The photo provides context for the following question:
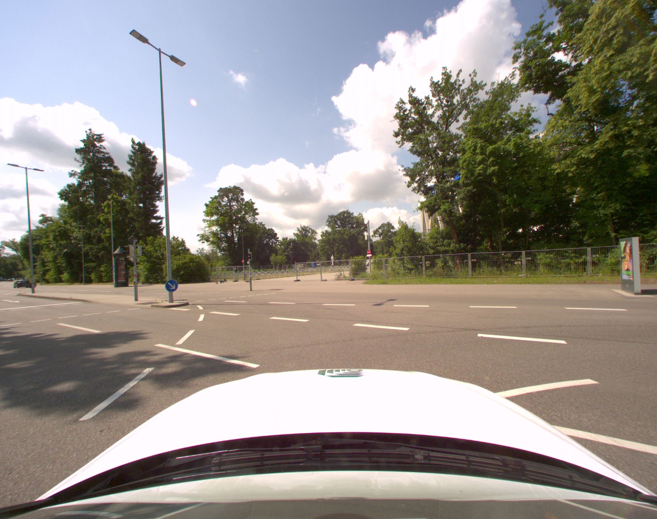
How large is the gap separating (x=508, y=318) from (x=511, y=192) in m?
19.3

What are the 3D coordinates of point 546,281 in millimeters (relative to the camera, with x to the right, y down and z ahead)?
(13267, 1324, 16270)

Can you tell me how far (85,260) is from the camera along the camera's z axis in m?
57.5

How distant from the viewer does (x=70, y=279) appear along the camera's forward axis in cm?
6073

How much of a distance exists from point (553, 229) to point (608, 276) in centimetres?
721

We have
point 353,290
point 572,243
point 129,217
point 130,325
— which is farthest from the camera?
point 129,217

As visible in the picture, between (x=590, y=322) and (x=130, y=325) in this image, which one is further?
(x=130, y=325)

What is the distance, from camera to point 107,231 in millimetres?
50767

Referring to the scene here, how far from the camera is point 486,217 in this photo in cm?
2316

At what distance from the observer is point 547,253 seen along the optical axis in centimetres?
1986

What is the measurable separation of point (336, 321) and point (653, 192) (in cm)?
2379

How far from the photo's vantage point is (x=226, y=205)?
63628 millimetres

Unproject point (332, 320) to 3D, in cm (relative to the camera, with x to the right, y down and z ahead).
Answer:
(14, 174, 797)

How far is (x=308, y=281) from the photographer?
28439mm

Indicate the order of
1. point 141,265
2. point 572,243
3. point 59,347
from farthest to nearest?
point 141,265, point 572,243, point 59,347

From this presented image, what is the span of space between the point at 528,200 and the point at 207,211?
62.8 m

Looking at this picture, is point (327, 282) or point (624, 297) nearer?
point (624, 297)

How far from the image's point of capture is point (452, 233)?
23.7m

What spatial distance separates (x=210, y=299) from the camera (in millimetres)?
16397

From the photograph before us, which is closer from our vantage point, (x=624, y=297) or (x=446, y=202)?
(x=624, y=297)

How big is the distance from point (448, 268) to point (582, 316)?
14.9m

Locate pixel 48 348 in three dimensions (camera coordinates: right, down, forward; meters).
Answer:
(-6.04, 1.92, 6.12)

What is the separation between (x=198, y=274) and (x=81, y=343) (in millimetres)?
34601
